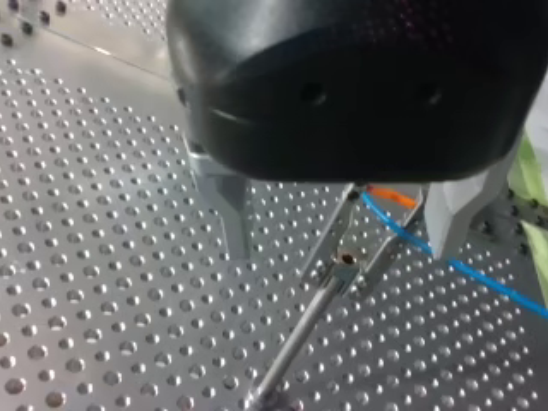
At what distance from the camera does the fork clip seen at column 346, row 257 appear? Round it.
9 inches.
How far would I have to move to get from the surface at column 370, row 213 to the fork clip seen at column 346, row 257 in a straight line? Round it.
9 inches.
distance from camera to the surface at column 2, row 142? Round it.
15 inches.
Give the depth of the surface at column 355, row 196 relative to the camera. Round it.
8 inches.
